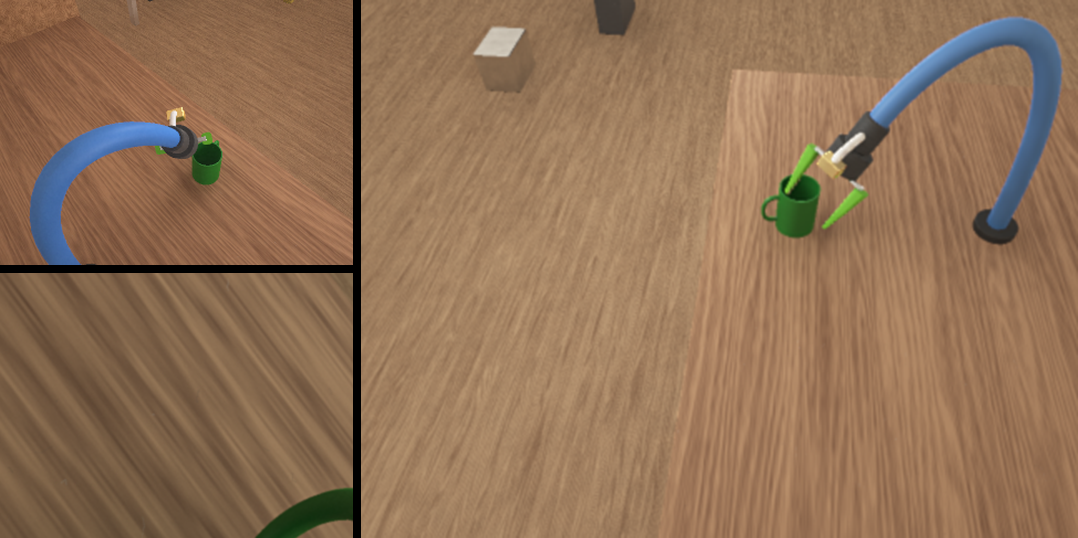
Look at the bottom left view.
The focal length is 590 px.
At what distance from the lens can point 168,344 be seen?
0.844ft

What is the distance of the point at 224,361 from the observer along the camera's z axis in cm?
26.5

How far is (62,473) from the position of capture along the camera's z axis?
0.737 feet

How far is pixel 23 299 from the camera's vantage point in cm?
23.9

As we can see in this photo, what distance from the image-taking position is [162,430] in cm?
24.5

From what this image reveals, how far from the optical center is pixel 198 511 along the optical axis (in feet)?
0.790

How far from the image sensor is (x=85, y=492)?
0.226 meters

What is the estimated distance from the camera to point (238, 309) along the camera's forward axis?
27.5cm

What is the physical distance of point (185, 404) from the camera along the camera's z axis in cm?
25.2
